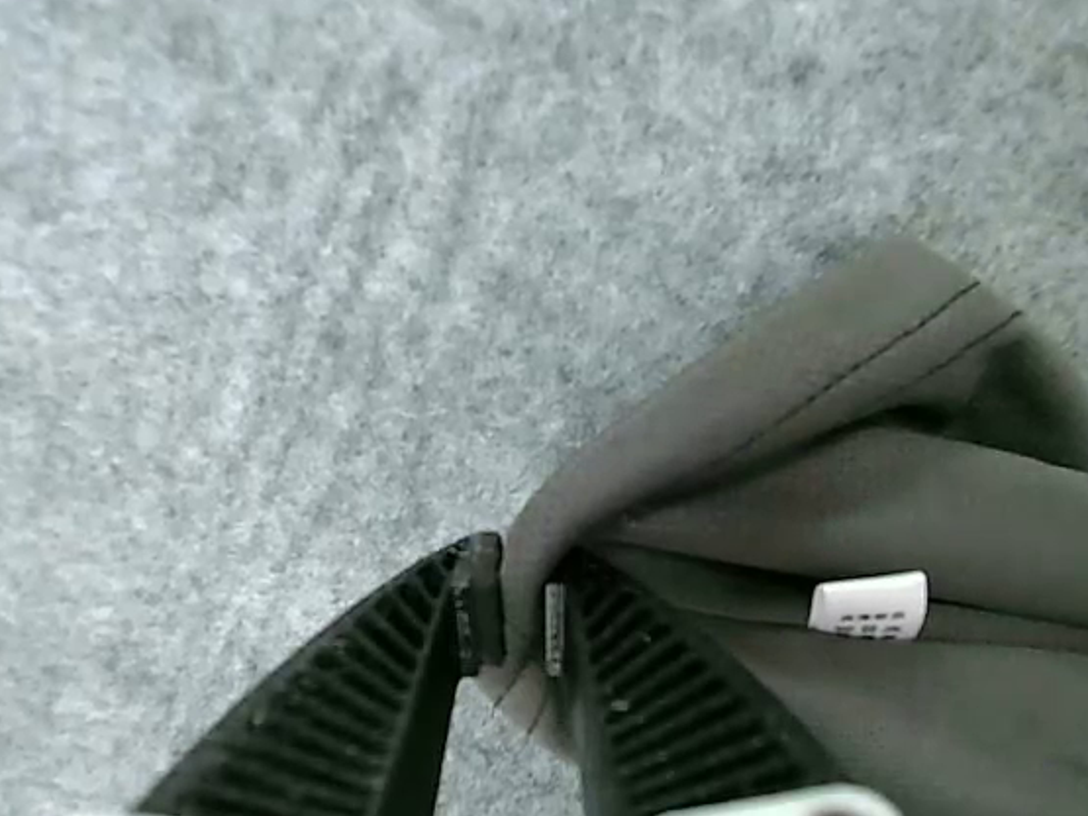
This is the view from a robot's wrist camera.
Estimate the actual length of the label. Answer in cm. Reply in plain English.

From one end to the other, the label is roughly 1.8 cm.

Let me know the depth of the label. Answer in cm. Reply in plain English.

The depth of the label is 14.2 cm.

